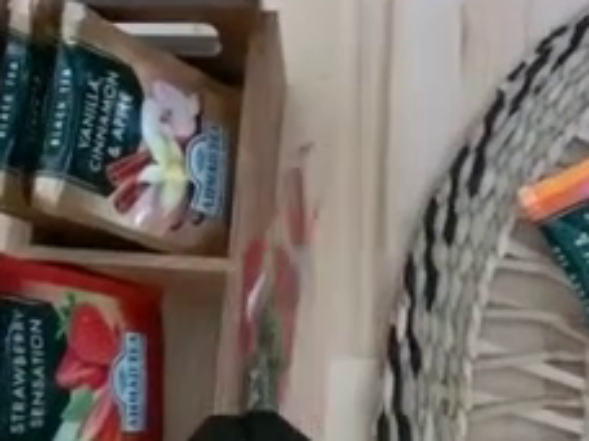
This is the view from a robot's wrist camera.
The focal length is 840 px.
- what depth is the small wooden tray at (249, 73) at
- Approx. 0.270 meters.
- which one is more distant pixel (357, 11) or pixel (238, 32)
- Pixel (357, 11).
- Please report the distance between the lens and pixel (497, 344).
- Approx. 0.285 meters.
